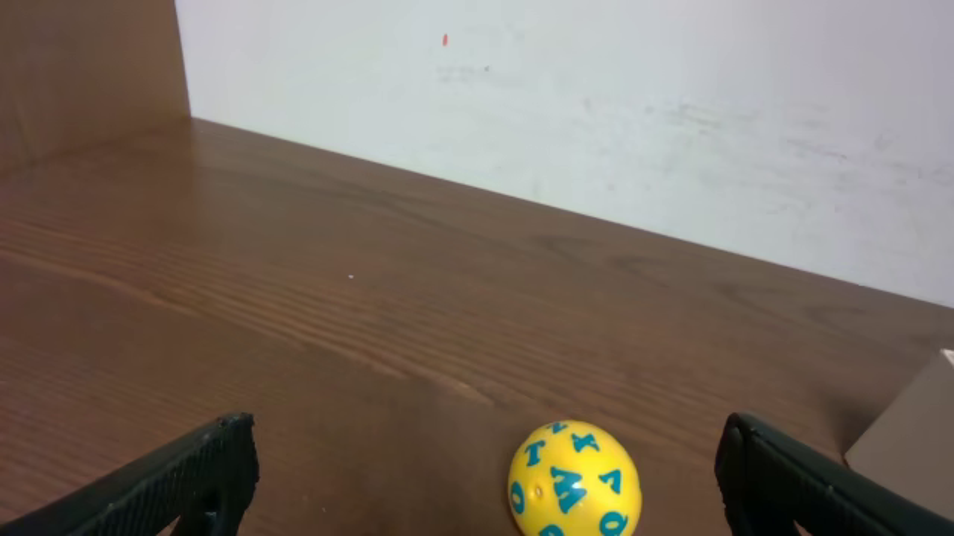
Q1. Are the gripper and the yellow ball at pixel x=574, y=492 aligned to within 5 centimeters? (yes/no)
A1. no

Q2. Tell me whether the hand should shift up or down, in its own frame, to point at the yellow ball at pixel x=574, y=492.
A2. down

